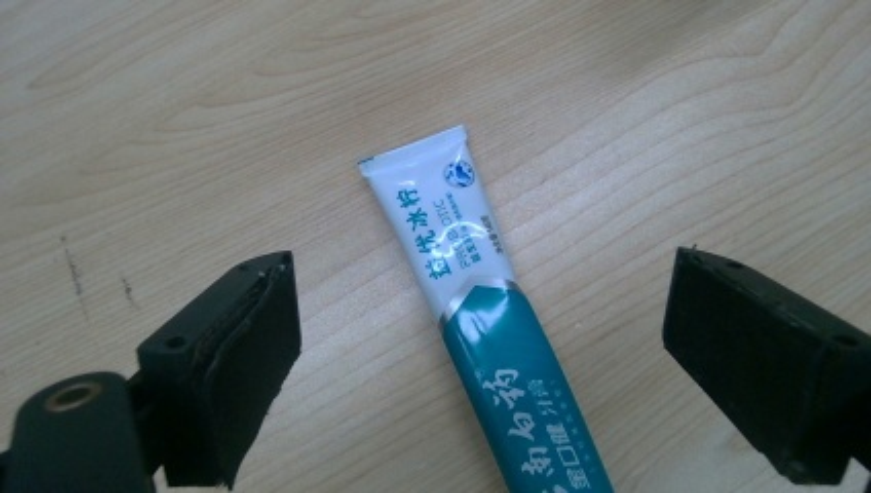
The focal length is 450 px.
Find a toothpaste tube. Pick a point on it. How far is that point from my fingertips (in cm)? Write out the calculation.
Where the fingertips would meet: pixel (473, 276), depth ≈ 11.4 cm
Toothpaste tube: pixel (424, 179), depth ≈ 17.7 cm
Forward = object depth - fingertip depth = 17.7 - 11.4 = 6.3 cm
Right of the fingertips ≈ -1.4 cm
Down from the fingertips ≈ -3.4 cm
Straight-line distance = sqrt(forward^2 + right^2 + down^2) = sqrt(6.3^2 + (-1.4)^2 + (-3.4)^2) = 7.3 cm
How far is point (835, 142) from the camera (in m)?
0.177
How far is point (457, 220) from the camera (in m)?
0.171
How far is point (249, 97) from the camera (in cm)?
20.6
